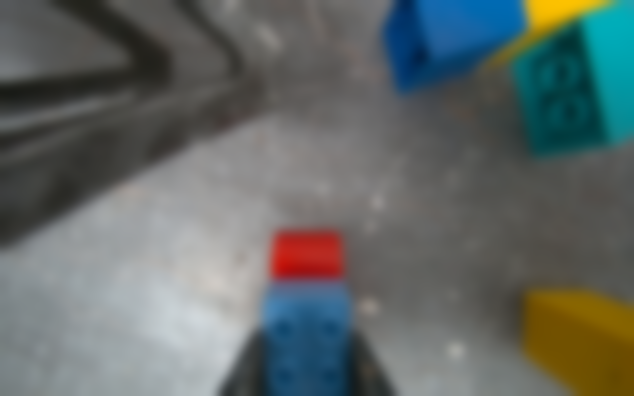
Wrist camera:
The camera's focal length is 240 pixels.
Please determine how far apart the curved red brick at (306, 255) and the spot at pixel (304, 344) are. About 30 mm.
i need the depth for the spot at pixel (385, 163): About 120 mm.
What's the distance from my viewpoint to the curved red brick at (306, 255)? About 97 mm.
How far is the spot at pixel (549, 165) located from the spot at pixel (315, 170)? About 117 mm.
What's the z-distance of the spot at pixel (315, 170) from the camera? About 120 mm.
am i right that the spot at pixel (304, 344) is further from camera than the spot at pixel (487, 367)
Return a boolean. False
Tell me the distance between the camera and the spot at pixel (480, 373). About 125 mm.
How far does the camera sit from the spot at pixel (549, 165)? About 123 mm.
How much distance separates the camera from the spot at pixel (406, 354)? About 124 mm.
